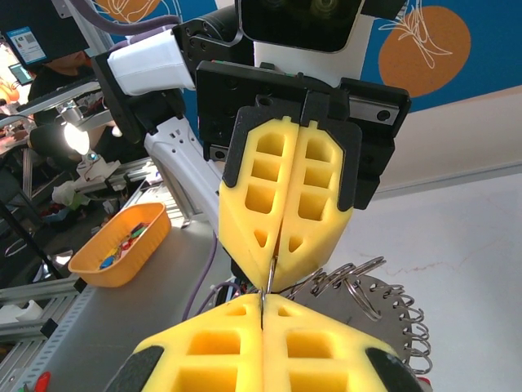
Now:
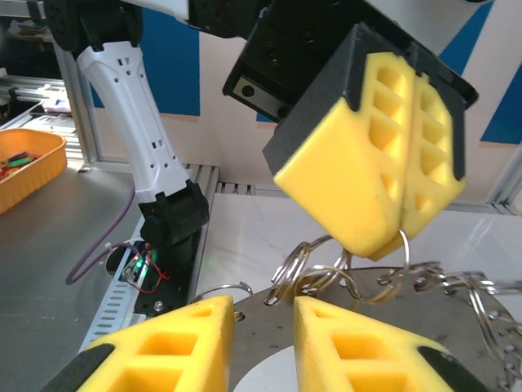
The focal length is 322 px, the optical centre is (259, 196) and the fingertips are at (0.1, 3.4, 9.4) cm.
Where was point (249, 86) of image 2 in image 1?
[219, 151]
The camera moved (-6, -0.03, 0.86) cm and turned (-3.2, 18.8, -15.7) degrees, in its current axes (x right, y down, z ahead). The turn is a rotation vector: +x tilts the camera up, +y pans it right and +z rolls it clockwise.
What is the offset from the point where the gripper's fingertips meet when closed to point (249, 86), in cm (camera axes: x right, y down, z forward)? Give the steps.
In image 1: (219, 151)
Lens distortion: small
Corrected for the turn = (219, 151) rotated by (3.2, -18.8, 15.7) degrees = (122, 102)
Shift in x = 122 - 249 = -127 px
Pixels from centre = 122 - 259 = -137 px
Depth = (focal length × move right - pixels from centre × move ahead) / shift = (322 × (-6) - (-137) × 0.86) / (-127) = (-1932 - (-117.82)) / (-127) = -1814.18 / (-127) = 14.3 cm
Right of the camera = (x - centre x) × depth / focal length = (249 - 259) × 14.3 / 322 = -0.4 cm
Down from the camera = (y - centre y) × depth / focal length = (86 - 196) × 14.3 / 322 = -4.9 cm
Offset = (right, down, depth) - fingertips = (-0.4, -4.9, 14.3) - (0.1, 3.4, 9.4) = (-0.5, -8.3, 4.9) cm
Between the fingers? no
